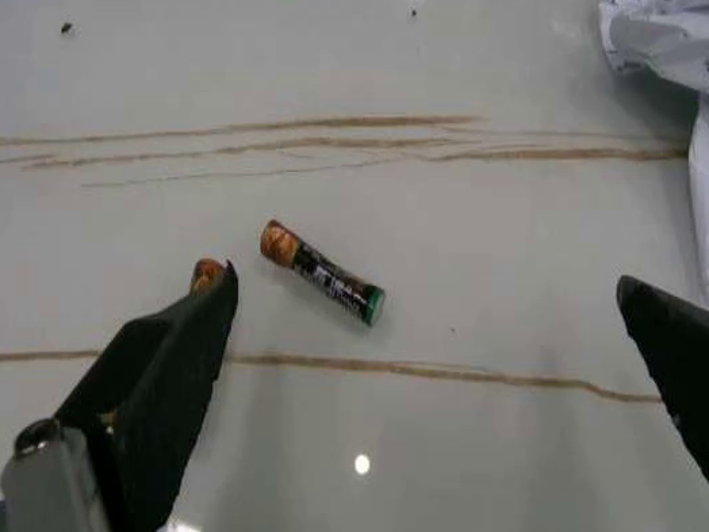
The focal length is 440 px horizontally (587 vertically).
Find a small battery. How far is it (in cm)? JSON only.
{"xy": [361, 298], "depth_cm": 13.5}
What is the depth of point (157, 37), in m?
0.21
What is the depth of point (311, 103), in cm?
19.1
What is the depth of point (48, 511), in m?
0.06
